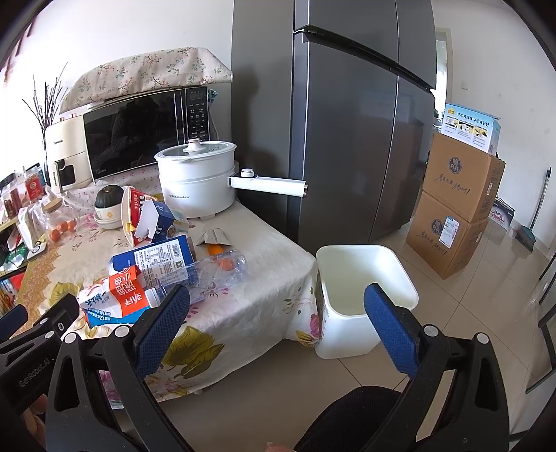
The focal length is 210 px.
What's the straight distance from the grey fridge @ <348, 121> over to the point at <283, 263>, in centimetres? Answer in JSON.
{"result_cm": 44.4}
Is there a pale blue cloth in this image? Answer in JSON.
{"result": false}
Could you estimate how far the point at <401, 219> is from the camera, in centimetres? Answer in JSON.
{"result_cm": 104.9}
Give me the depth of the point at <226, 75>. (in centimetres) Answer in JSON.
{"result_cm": 54.4}
